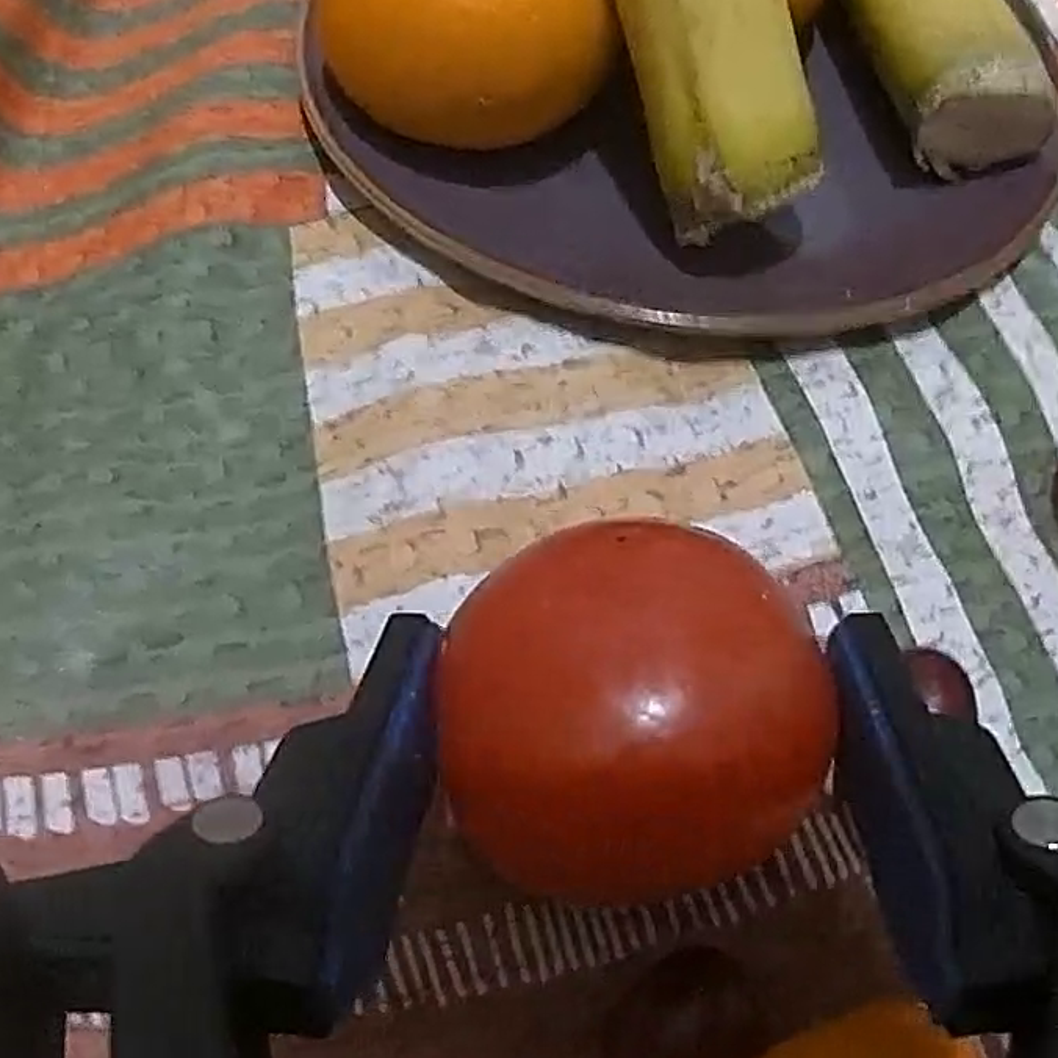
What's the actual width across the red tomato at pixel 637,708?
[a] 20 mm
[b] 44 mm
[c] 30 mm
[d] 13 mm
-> b
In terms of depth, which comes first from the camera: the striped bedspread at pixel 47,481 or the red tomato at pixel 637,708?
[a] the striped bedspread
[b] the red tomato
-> b
